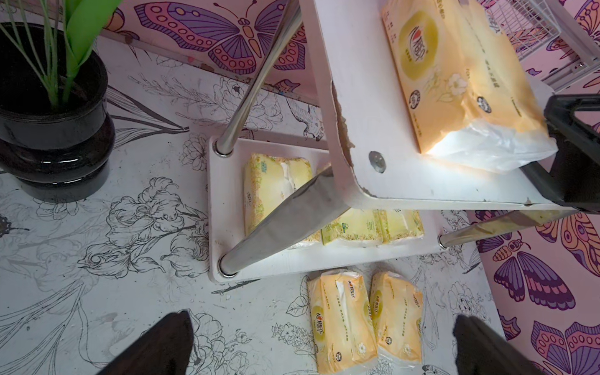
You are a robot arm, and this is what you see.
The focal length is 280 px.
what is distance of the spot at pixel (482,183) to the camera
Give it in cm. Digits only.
19.1
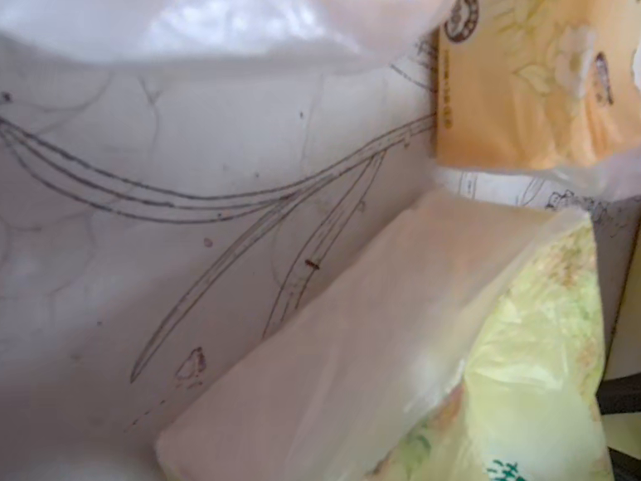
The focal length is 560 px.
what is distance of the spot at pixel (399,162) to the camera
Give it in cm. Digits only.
13.9
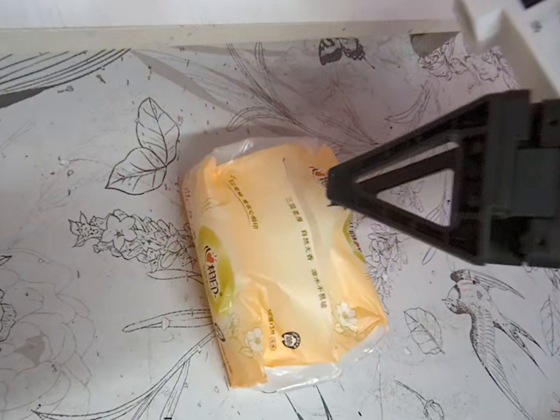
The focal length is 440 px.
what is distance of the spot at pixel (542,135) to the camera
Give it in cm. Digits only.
18.9
